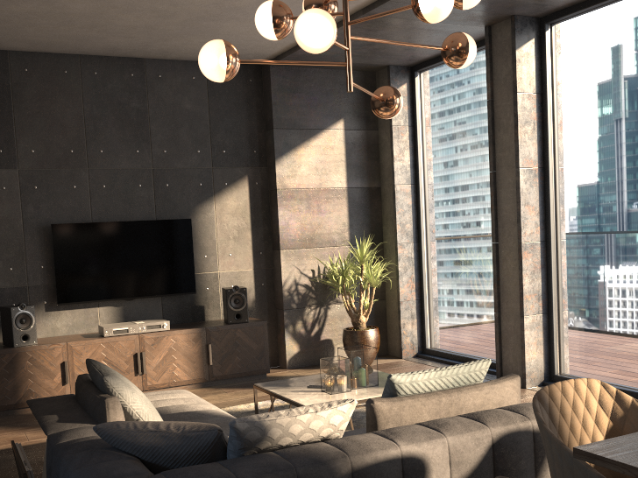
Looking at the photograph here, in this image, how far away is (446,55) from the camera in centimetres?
417

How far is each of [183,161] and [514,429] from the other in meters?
5.15

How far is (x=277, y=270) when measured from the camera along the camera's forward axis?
783cm

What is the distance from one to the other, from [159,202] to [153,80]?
113 cm

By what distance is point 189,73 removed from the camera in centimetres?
756

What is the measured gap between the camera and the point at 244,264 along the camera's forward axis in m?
7.78

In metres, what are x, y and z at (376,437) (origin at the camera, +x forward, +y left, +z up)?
(2.90, -0.22, -0.76)

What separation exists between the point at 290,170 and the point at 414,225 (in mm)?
1411

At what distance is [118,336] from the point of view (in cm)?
672

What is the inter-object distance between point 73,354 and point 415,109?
13.4 feet

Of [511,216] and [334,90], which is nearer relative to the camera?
[511,216]

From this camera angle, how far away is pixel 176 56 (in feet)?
24.2

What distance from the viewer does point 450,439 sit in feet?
9.60

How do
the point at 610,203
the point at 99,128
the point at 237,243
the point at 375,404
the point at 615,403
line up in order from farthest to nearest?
the point at 237,243 > the point at 99,128 > the point at 610,203 > the point at 375,404 > the point at 615,403

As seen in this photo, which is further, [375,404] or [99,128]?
[99,128]

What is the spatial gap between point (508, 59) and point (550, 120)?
0.60m

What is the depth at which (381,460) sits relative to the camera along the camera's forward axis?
2778mm

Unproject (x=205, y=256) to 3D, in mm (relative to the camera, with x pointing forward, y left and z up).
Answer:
(7594, 1104, -180)

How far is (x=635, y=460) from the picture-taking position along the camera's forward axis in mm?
1908

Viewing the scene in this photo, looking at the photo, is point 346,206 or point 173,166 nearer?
point 173,166

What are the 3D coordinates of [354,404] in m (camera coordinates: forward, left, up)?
(2.94, -0.14, -0.64)

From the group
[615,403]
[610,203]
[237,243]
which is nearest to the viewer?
[615,403]

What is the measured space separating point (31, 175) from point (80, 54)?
1.17m
